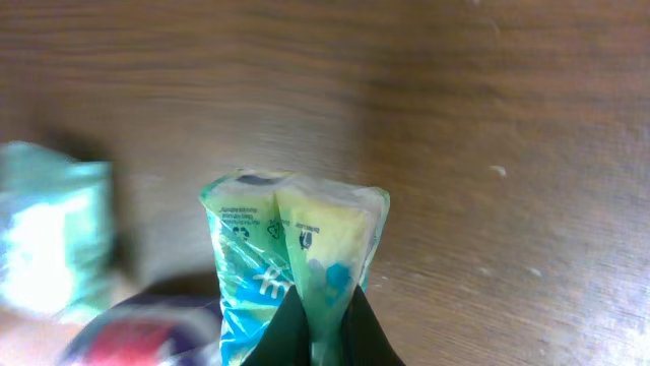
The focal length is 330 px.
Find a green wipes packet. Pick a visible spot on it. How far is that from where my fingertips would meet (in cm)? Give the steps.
Where the fingertips would meet: pixel (321, 302), depth ≈ 9.5 cm
Green wipes packet: pixel (55, 188), depth ≈ 19.4 cm
Ahead = object depth - fingertip depth = 19.4 - 9.5 = 9.9 cm
Right of the fingertips ≈ -15.8 cm
Down from the fingertips ≈ -3.1 cm
Distance = sqrt(ahead^2 + right^2 + down^2) = sqrt(9.9^2 + (-15.8)^2 + (-3.1)^2) = 18.9 cm
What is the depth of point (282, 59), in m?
0.12
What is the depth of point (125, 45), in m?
0.17
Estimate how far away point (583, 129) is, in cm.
8.8
